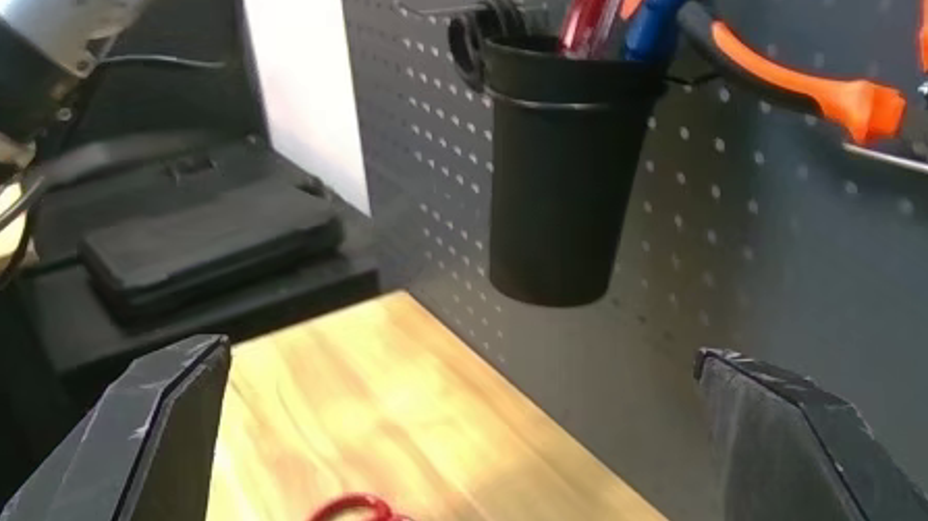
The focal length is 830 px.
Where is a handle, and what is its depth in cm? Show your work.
Location: (868, 108)
Opposite edges: (686, 32), (898, 126)
Size in pixels = √((898 - 686)² + (126 - 32)²) = 232 px
Real size ≈ 8.5 cm
Distance from the camera = focal length × real size / size in pixels = 830 × 8.5 / 232 = 30.4 cm
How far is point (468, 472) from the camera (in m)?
0.605
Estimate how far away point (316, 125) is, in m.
1.425
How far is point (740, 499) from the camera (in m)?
0.110
